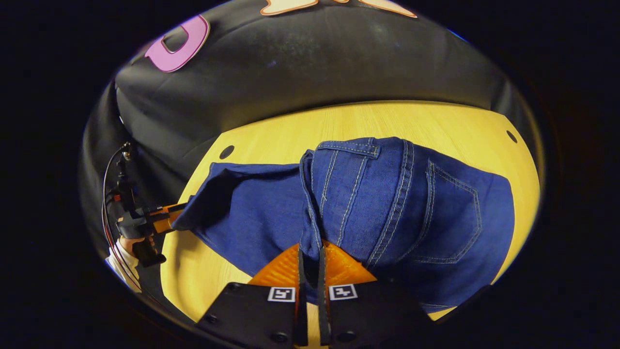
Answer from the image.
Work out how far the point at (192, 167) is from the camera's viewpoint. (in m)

Close to 0.761 m.

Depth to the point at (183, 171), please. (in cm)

About 75.0 cm from the camera.

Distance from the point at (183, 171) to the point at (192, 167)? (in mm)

I get 83 mm.

